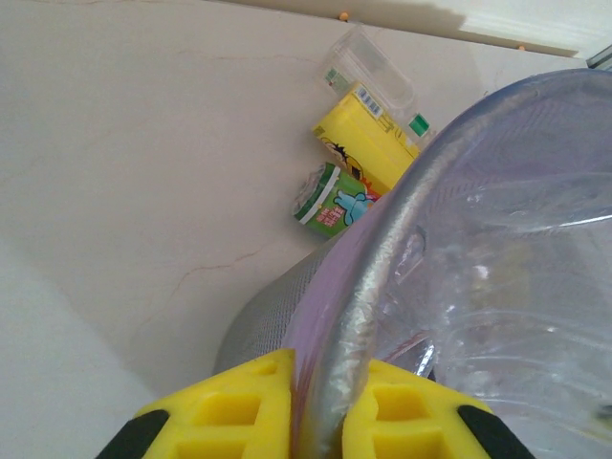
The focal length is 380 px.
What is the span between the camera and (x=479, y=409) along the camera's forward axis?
0.210 feet

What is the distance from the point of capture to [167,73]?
1.200 feet

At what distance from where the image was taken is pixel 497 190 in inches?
7.20

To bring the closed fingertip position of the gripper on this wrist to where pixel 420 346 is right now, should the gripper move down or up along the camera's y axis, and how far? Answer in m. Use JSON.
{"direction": "down", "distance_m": 0.031}

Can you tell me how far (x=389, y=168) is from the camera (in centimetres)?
35.9

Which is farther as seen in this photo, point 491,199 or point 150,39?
point 150,39

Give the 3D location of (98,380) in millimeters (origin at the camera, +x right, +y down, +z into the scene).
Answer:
(-158, 115, 283)

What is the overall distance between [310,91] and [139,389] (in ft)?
1.110

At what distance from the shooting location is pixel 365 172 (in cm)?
36.9

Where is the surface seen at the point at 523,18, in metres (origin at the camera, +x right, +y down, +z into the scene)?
(0.323, -0.313, 0.553)

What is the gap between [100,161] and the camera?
0.323 m

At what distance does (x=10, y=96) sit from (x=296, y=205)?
258 mm

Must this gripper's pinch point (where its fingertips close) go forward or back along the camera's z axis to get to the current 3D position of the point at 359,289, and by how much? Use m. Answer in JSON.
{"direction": "back", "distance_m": 0.020}

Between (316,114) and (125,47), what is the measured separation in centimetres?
19.9

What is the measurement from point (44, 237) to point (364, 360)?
31.2 cm

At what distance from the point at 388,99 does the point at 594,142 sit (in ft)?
0.840

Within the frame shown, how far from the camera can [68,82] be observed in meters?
0.330

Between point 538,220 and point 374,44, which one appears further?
point 374,44

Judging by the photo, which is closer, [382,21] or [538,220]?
[538,220]

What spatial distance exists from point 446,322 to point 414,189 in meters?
0.153

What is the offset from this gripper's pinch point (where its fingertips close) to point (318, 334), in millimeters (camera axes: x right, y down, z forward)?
(1, -14, -18)

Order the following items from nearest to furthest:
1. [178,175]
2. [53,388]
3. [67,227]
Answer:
[53,388], [67,227], [178,175]

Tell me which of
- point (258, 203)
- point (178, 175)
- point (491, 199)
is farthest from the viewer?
point (258, 203)

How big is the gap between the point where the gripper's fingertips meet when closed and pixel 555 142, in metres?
0.137

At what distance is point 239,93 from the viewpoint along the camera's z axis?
1.279 ft

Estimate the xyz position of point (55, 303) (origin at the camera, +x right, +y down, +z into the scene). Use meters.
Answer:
(-0.192, 0.057, 0.285)

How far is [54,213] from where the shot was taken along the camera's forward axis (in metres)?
0.300
